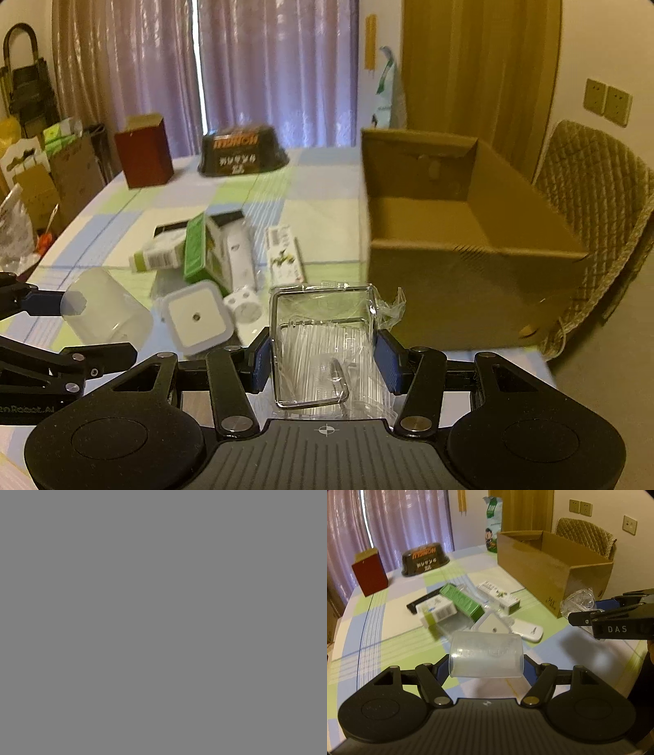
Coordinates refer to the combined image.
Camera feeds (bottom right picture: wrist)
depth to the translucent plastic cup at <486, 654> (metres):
0.138
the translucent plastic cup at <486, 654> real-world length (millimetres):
69
